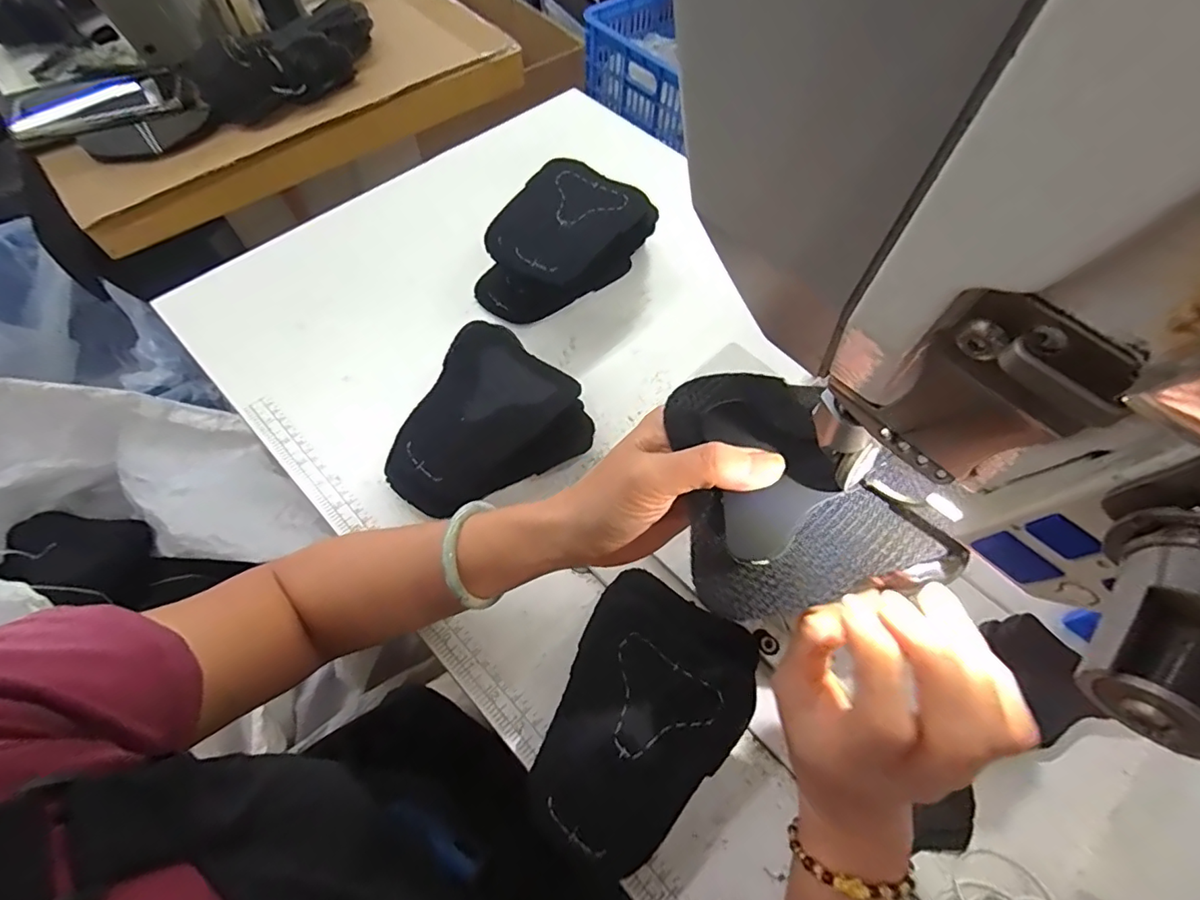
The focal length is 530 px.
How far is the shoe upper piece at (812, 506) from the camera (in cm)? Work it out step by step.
Edge pixels: (690, 553), (969, 553)
Physical size ~ 12.0 cm
Apparent size = 969 - 690 = 279 px
Distance = focal length * physical size / apparent size = 530 * 12.0 / 279 = 22.8 cm
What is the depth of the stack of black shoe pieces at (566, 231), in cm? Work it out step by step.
Edge pixels: (619, 181), (494, 315)
Physical size ~ 17.1 cm
Apparent size = sqrt((619 - 494)**2 + (315 - 181)**2) = 183 px
Distance = focal length * physical size / apparent size = 530 * 17.1 / 183 = 49.5 cm
